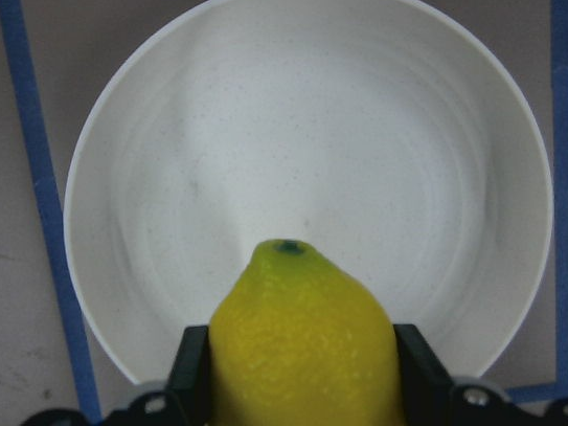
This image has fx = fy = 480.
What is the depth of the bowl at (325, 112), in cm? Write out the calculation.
Real span ≈ 18.9 cm
Opposite edges: (67, 183), (549, 173)
Apparent span = √((549 − 67)² + (183 − 173)²) = 482 px
Depth = focal length × real span ÷ apparent span = 480 × 18.9 ÷ 482 = 18.8 cm
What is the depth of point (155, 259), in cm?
21.4
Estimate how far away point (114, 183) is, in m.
0.20
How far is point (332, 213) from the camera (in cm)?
21.7
